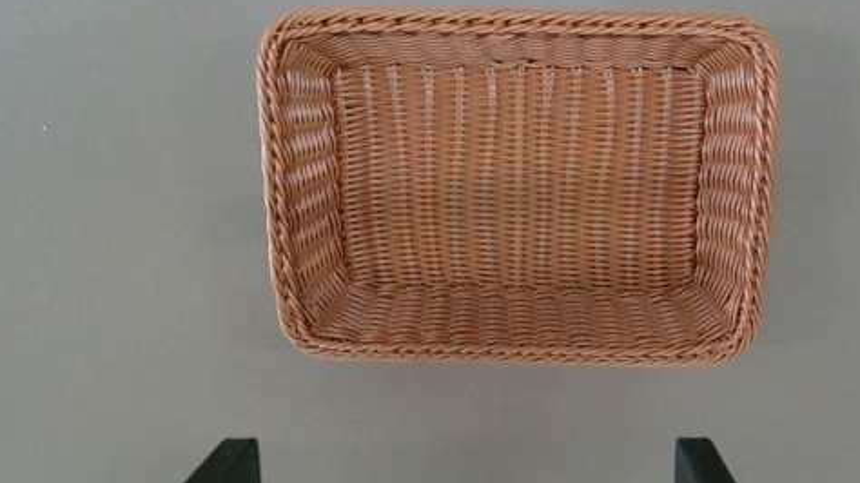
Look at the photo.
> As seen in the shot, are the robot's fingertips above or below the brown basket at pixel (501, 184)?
below
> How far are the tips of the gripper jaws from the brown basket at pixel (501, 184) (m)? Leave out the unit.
0.376
